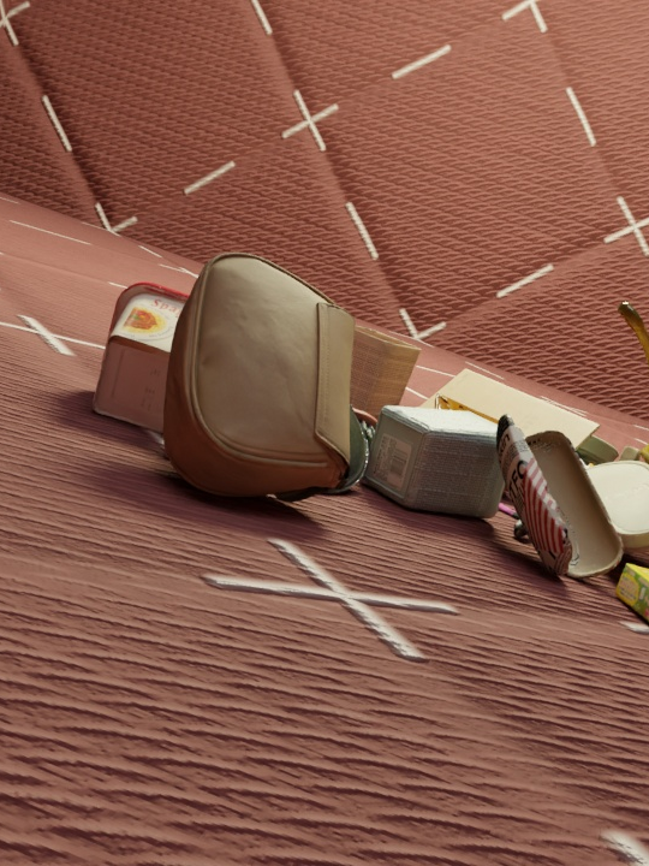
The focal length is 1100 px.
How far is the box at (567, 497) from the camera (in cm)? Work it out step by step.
Endpoints: (506, 415), (585, 578)
Actual span ≈ 16.1 cm
Span in pixels = sqrt((585 - 506)^2 + (578 - 415)^2) = 181 px
Distance from the camera = focal length * actual span / span in pixels = 1100 * 16.1 / 181 = 97.8 cm
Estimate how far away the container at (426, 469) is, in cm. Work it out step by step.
Endpoints: (364, 479), (503, 480)
Actual span ≈ 13.2 cm
Span in pixels = sqrt((503 - 364)^2 + (480 - 479)^2) = 139 px
Distance from the camera = focal length * actual span / span in pixels = 1100 * 13.2 / 139 = 104.5 cm
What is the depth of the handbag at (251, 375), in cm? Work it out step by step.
Endpoints: (256, 255), (256, 496)
Actual span ≈ 19.2 cm
Span in pixels = 496 - 255 = 241 px
Distance from the camera = focal length * actual span / span in pixels = 1100 * 19.2 / 241 = 87.6 cm
